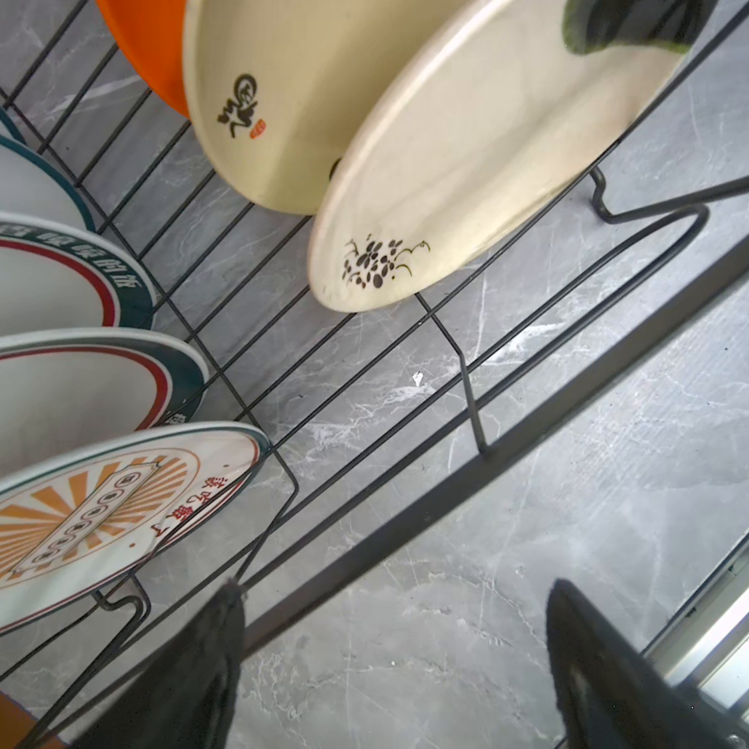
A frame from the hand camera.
If a grasp were aimed at the exact centre of this view, on which side of the cream plate near (534, 79) would the gripper close, left or right?
a. left
b. right
a.
Which side edge, right or left, could the sunburst-patterned plate near (10, 552) reach only after the longer sideways trip?
a. left
b. right
b.
